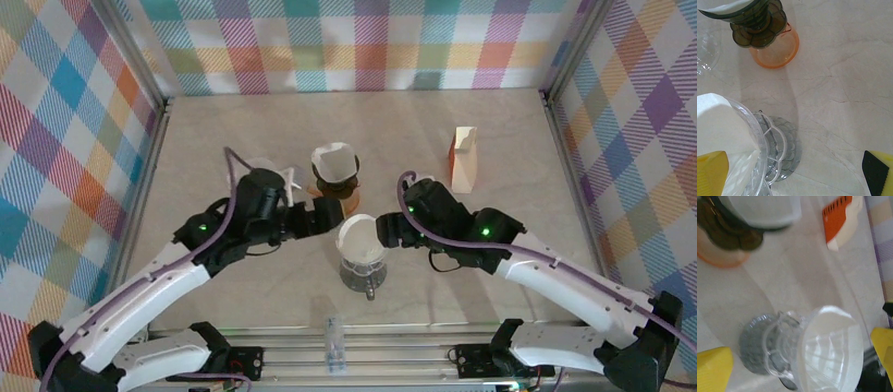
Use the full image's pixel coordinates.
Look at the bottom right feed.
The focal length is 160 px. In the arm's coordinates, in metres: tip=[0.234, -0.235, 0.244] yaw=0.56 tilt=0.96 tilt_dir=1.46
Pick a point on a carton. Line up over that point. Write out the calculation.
Carton: at (836, 216)
Going straight down, the gripper lands at: (715, 341)
Gap right in the picture ≈ 0.245 m
Gap up in the picture ≈ 0.327 m
Picture right, in the arm's axes = (cos(yaw), sin(yaw)) = (cos(0.56), sin(0.56)) = (0.847, 0.531)
Picture up, in the arm's axes = (-sin(yaw), cos(yaw)) = (-0.531, 0.847)
Move = gap right * picture right + gap up * picture up = 0.245 * (0.847, 0.531) + 0.327 * (-0.531, 0.847) = (0.034, 0.407) m
Goal = tip + move = (0.234, -0.235) + (0.034, 0.407) = (0.268, 0.172) m
Distance to move = sqrt(0.034^2 + 0.407^2) = 0.408 m
Lined up before moving (within 0.02 m)? 0.408 >= 0.02, so no
